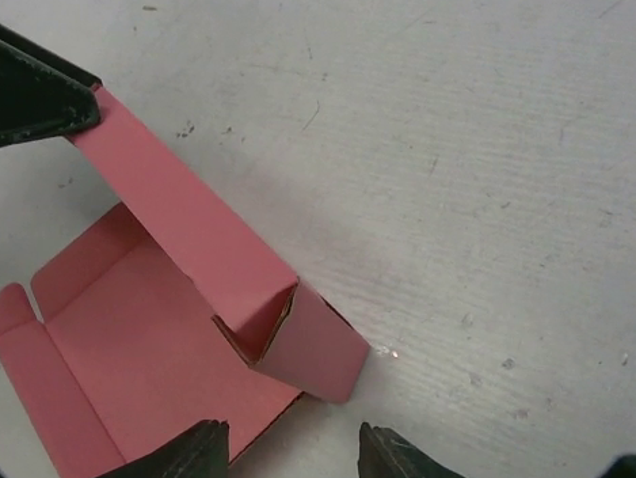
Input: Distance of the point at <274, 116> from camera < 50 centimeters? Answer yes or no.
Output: yes
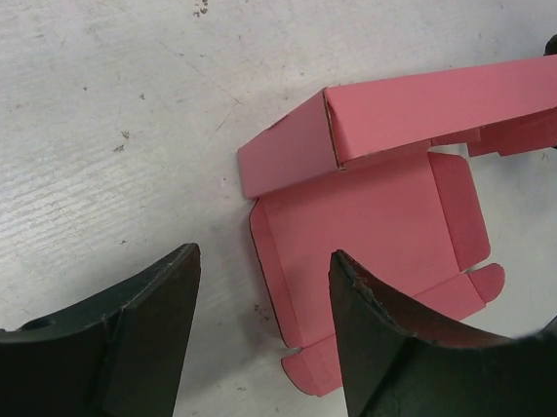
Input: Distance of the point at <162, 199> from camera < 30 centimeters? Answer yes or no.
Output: yes
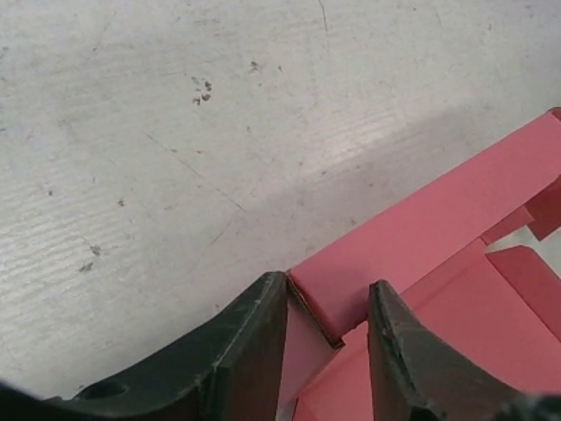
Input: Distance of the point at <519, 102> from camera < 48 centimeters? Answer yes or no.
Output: yes
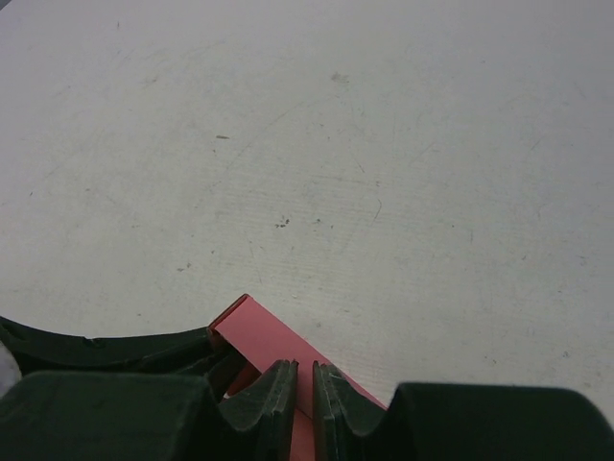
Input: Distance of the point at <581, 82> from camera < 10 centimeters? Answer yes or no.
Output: no
